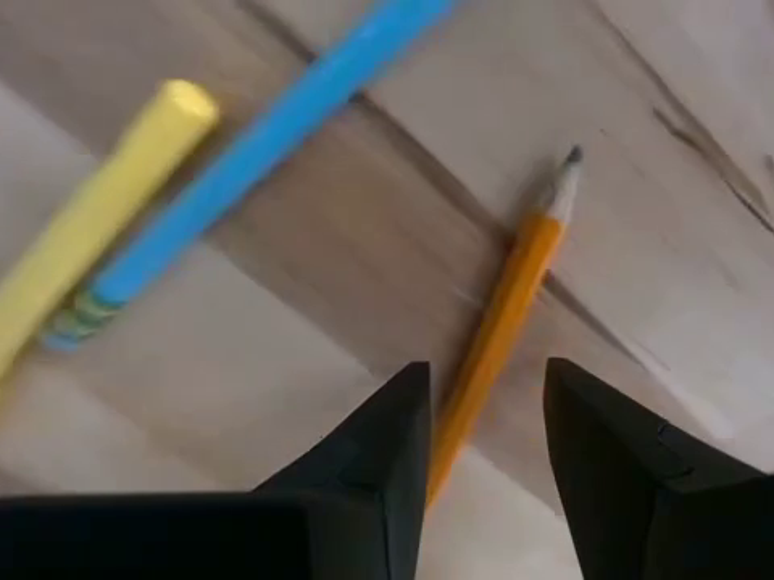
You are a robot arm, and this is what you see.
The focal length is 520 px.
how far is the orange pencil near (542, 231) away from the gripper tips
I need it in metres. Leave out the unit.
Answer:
0.033
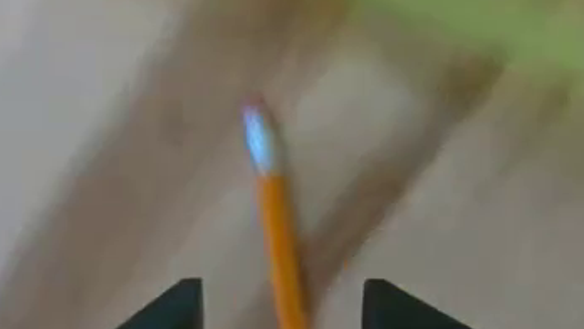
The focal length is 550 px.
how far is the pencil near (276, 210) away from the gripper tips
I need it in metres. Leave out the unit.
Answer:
0.053
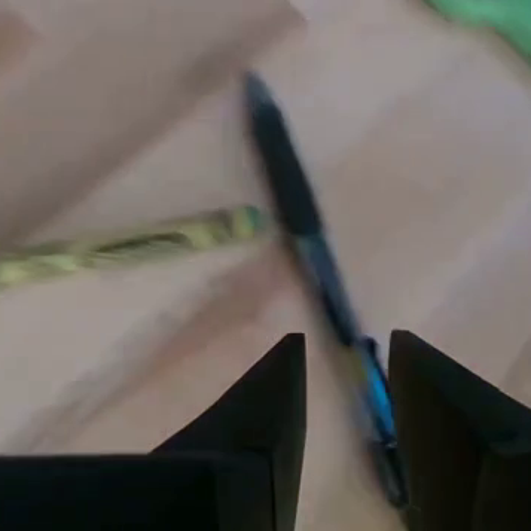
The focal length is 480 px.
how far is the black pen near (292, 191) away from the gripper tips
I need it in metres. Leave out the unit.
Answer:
0.054
